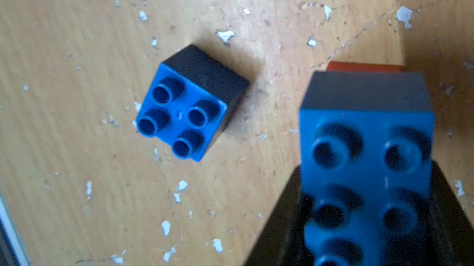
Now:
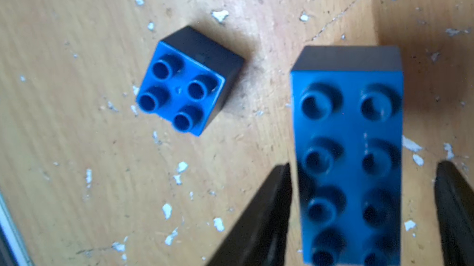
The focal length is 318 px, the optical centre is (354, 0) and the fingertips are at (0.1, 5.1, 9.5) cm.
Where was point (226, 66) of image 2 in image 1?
[229, 90]
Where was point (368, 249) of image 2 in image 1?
out of view
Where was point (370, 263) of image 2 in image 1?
out of view
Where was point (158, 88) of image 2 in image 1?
[158, 111]
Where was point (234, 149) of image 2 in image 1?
[235, 172]
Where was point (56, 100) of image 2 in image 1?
[58, 111]
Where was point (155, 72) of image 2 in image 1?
[156, 96]
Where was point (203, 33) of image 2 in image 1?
[207, 53]
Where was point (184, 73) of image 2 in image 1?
[185, 98]
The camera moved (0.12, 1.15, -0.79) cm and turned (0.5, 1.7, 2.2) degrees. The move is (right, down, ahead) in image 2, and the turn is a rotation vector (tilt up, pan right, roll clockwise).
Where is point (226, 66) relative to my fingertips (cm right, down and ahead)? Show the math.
In image 1: (229, 90)
Lens distortion: small
Without the rotation = (229, 90) rotated by (-0.5, -1.7, -2.2) degrees = (221, 99)
Disparity in y = 99 − 66 = 33 px
Pixels from centre = 99 − 0 = 99 px
Depth = (focal length × move down − pixels from centre × move ahead) ÷ disparity = (318 × 1.15 − 99 × (-0.79)) ÷ 33 = (365.7 − (-78.21)) ÷ 33 = 443.91 ÷ 33 = 13.5 cm
Right of the camera ≈ -5.5 cm
Down from the camera ≈ 2.6 cm
From the fingertips = (right, down, depth) − fingertips = (-5.5, 2.6, 13.5) − (0.1, 5.1, 9.5) = (-5.6, -2.5, 4.0) cm
Between the fingers? no
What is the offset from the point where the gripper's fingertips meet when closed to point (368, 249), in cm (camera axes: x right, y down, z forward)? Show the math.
In image 1: out of view, so can't triangulate
Depth ≈ 9.3 cm
Right of the camera ≈ 0.4 cm
Down from the camera ≈ 6.8 cm
From the fingertips = (right, down, depth) − fingertips = (0.4, 6.8, 9.3) − (0.1, 5.1, 9.5) = (0.3, 1.7, -0.2) cm
Between the fingers? maybe
